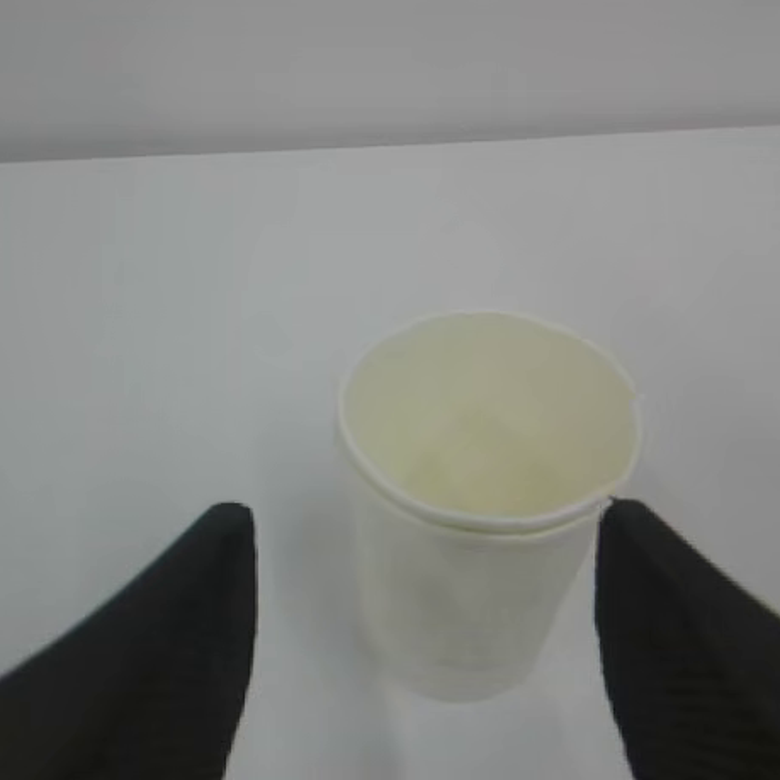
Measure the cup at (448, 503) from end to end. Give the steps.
Actual size ≈ 9.7 cm
Endpoints: (375, 648), (541, 321)
Size in the image = √((541 − 375)² + (648 − 321)²) = 367 px
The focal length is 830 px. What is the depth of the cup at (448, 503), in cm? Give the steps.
Depth = focal length × actual size / size in the image = 830 × 9.7 / 367 = 21.9 cm
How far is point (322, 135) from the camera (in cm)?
48.5
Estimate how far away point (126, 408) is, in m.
0.292
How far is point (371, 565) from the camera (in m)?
0.196
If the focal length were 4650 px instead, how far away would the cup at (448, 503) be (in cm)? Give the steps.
Depth = focal length × actual size / size in the image = 4650 × 9.7 / 367 = 122.9 cm
